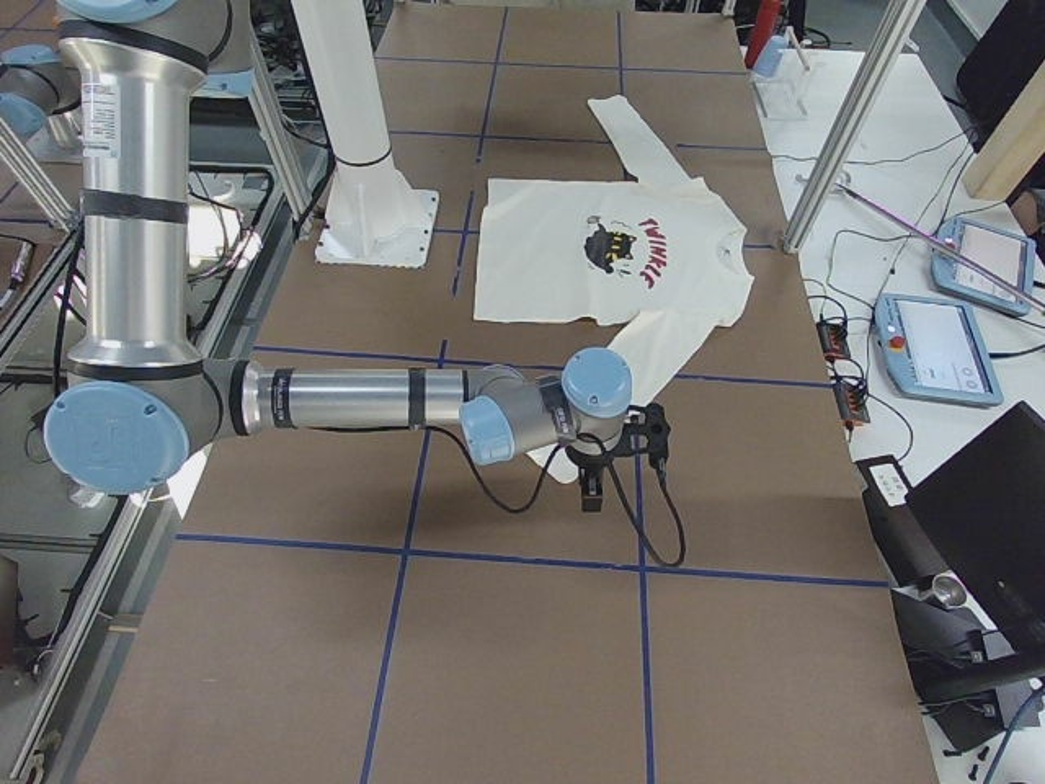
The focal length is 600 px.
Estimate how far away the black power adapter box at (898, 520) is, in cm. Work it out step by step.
Edge pixels: (877, 457), (920, 582)
True size: about 23.0 cm
Size in pixels = sqrt((920 - 877)^2 + (582 - 457)^2) = 132 px
Depth = focal length * true size / size in pixels = 600 * 23.0 / 132 = 104.5 cm
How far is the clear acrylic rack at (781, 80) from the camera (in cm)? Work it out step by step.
Edge pixels: (781, 41), (781, 118)
True size: about 23.7 cm
Size in pixels = 118 - 41 = 77 px
Depth = focal length * true size / size in pixels = 600 * 23.7 / 77 = 184.7 cm
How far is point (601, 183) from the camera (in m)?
1.58
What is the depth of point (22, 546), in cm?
176.3
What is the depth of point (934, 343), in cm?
137.4
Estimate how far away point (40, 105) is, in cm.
148.3
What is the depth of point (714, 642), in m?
0.94
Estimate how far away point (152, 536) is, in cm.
188.5
